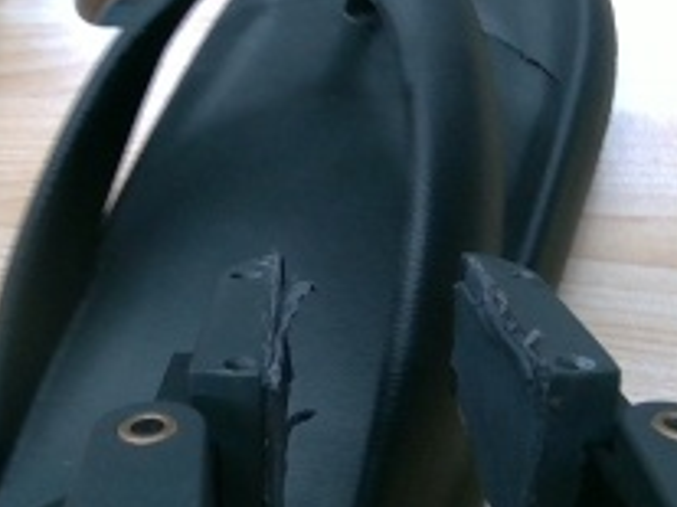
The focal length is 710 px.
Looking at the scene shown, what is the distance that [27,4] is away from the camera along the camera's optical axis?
0.275m

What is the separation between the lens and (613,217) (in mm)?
176

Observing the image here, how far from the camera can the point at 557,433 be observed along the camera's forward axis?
0.072m

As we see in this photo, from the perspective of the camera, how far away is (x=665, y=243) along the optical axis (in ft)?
0.555

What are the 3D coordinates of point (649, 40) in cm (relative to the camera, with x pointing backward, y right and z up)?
(-20.4, 8.7, 6.0)

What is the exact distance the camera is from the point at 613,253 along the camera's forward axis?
0.559 ft

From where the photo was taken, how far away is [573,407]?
0.236 feet

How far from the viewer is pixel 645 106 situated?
19.2cm

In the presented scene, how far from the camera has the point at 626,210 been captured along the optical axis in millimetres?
176

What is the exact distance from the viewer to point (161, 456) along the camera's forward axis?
0.065 metres
